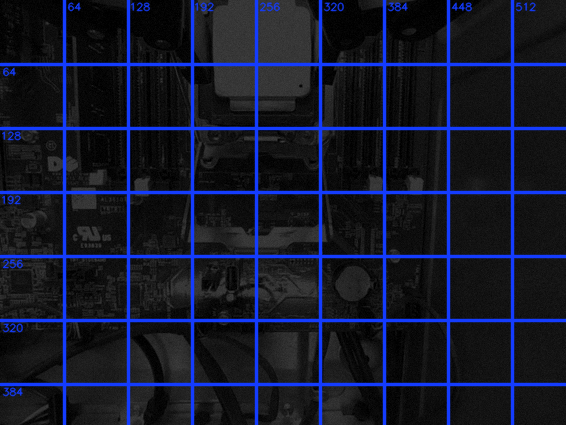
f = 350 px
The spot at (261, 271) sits 19cm from the camera.
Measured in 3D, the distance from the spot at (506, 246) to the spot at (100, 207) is 19cm.
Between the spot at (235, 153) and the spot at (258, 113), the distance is 3cm.
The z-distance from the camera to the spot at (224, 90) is 15cm.
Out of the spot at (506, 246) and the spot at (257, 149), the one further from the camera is the spot at (257, 149).
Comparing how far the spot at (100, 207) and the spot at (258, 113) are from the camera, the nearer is the spot at (258, 113).
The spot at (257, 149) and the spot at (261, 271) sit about 7cm from each other.
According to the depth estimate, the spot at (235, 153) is 18cm from the camera.
